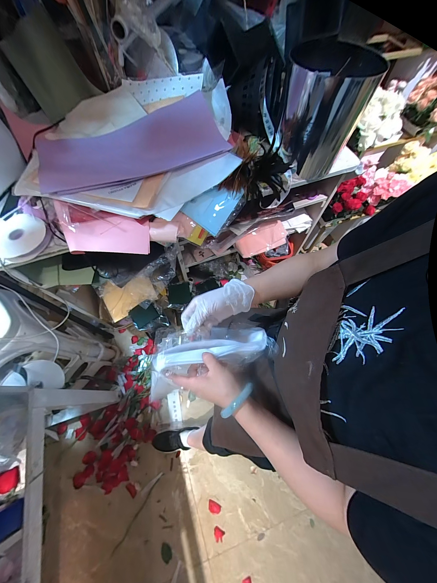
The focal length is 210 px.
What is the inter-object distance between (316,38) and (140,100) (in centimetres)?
67.4

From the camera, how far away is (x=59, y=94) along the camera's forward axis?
855 millimetres

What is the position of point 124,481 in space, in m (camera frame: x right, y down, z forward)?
(-0.442, 0.895, 0.979)

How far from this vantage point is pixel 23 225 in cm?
61.1

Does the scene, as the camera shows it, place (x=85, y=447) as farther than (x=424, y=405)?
Yes

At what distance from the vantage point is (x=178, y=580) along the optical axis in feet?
2.808

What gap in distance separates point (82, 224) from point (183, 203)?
0.293 meters

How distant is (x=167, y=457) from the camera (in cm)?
101.9

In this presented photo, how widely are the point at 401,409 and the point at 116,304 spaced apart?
3.898 ft

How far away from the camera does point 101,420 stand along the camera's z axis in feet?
3.516

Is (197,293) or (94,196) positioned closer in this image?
(94,196)

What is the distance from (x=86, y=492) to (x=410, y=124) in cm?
252.9

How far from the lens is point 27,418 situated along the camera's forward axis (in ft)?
1.796

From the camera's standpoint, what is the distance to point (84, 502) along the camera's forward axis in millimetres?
942

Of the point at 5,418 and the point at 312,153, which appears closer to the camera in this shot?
the point at 5,418

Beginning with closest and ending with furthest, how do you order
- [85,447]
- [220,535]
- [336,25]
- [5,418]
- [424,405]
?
[424,405], [5,418], [336,25], [220,535], [85,447]

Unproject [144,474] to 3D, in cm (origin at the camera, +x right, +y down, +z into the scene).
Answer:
(-35.6, 87.7, 99.4)

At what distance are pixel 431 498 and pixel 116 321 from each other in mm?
1239

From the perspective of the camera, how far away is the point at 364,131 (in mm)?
813

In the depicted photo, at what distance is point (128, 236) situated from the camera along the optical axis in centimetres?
60.7

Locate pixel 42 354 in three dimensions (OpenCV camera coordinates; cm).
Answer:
(-68.1, 24.5, 80.4)

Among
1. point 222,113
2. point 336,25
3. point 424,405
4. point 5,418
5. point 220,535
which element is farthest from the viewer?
point 220,535

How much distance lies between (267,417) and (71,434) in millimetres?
1223
